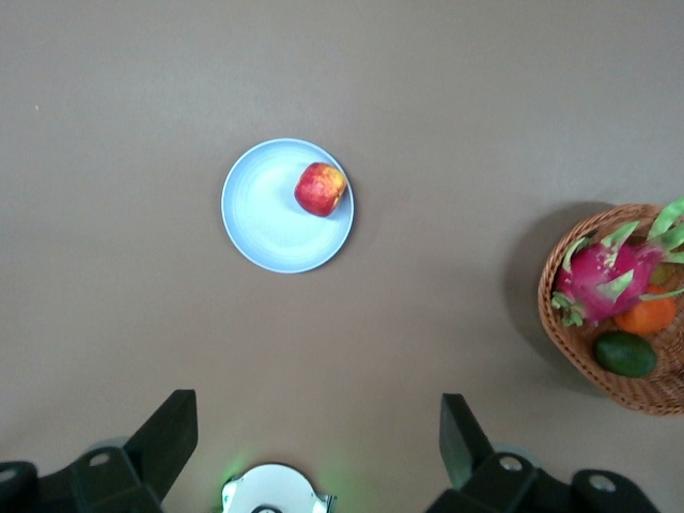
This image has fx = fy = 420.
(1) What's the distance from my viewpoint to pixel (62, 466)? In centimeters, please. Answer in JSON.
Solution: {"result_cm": 75.3}
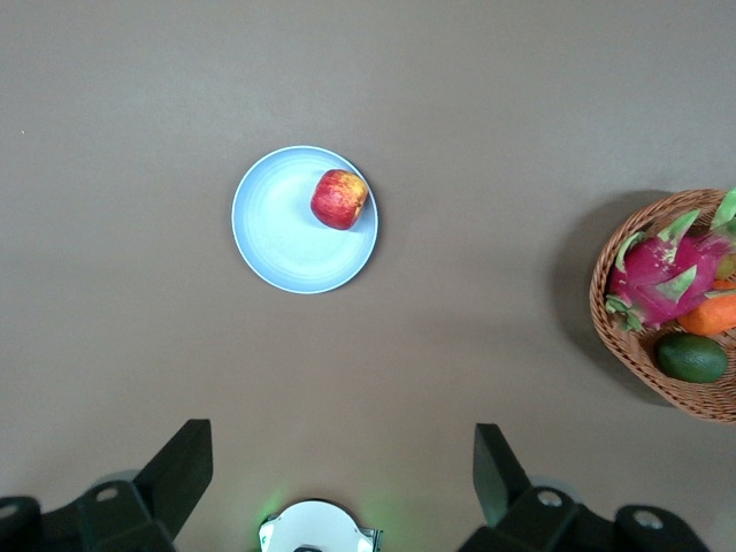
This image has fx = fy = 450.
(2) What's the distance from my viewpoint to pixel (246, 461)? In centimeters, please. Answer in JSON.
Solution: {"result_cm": 71.8}
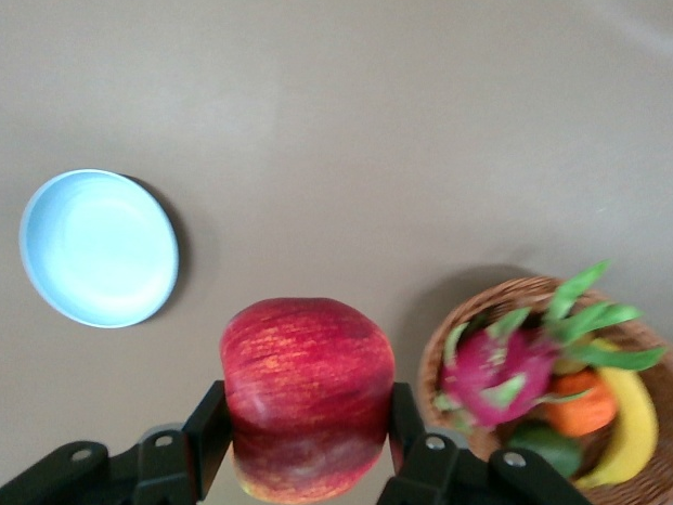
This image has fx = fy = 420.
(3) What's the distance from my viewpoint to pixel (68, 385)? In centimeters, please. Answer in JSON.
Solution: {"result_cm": 58.0}
